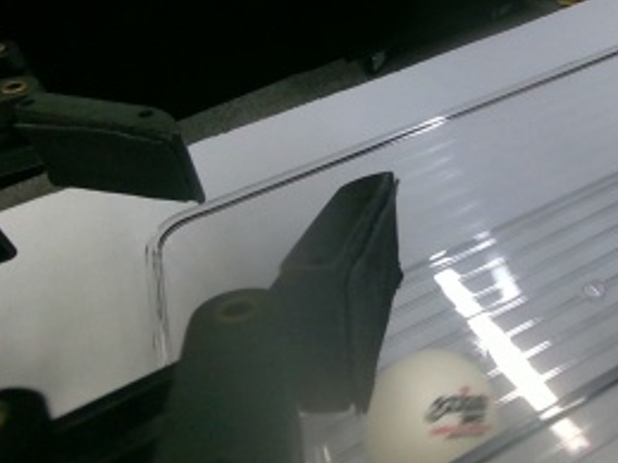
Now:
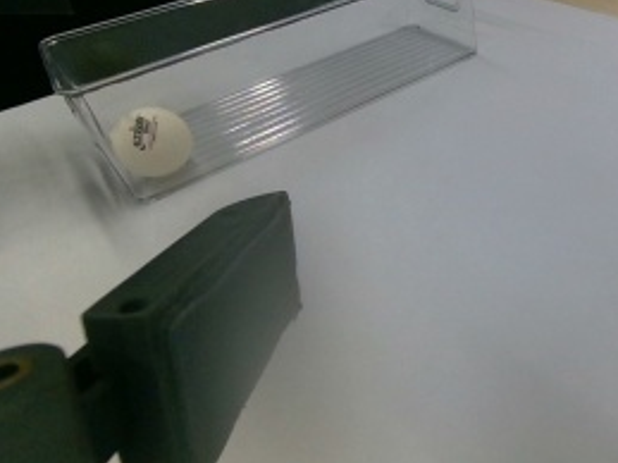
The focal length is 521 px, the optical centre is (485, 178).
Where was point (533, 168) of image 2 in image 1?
out of view
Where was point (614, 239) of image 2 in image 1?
out of view
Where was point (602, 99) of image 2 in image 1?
out of view
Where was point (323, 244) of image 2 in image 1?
out of view
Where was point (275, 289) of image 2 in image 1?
on the gripper
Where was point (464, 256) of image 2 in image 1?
out of view
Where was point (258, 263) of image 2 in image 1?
on the gripper
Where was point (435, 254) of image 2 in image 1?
out of view
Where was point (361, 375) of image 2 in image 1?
out of view
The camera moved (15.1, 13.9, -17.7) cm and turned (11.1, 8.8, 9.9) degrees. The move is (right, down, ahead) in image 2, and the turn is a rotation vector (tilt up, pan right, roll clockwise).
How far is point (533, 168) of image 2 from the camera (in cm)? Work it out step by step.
Match in image 1: out of view, so can't triangulate
Estimated depth ~ 28.2 cm
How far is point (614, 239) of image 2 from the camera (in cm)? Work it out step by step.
Match in image 1: out of view, so can't triangulate
Estimated depth ~ 23.4 cm
